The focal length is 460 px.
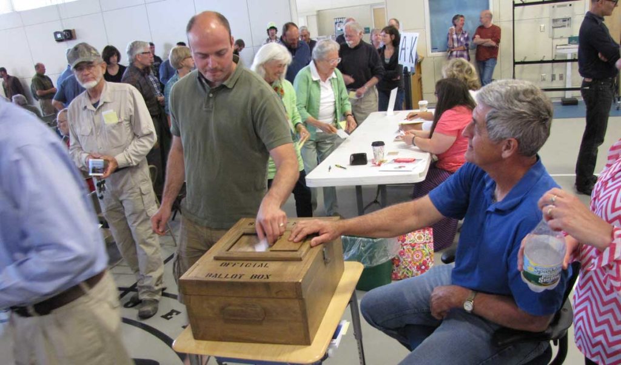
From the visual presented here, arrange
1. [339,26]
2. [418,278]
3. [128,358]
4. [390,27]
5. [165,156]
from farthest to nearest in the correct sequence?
[339,26]
[390,27]
[165,156]
[418,278]
[128,358]

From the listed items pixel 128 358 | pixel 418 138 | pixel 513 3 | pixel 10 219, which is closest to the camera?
pixel 10 219

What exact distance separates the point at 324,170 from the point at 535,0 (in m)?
6.98

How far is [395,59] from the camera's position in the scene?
6.49 m

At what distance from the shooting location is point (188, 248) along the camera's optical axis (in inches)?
83.4

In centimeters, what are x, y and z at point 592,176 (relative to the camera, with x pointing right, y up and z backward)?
(250, 6, -412)

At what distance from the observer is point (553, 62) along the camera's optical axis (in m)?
7.80

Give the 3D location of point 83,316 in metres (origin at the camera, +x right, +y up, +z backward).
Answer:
(-0.61, -0.36, -1.25)

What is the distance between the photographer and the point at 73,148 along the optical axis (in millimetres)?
2920

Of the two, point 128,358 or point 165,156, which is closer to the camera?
point 128,358

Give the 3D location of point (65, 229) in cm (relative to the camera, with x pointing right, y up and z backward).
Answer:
(-57, -11, -109)

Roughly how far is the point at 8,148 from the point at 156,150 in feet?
12.5

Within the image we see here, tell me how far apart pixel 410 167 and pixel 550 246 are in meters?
1.58

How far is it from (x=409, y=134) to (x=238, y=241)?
2062 millimetres

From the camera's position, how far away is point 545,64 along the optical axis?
830cm

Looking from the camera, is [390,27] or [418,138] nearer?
[418,138]

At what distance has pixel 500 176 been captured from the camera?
5.30ft

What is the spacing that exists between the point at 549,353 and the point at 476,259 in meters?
0.43

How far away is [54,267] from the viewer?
3.53ft

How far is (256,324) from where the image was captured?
55.0 inches

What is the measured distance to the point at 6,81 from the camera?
10.4 metres

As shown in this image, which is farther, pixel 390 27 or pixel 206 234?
pixel 390 27

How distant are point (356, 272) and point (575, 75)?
8.14 meters
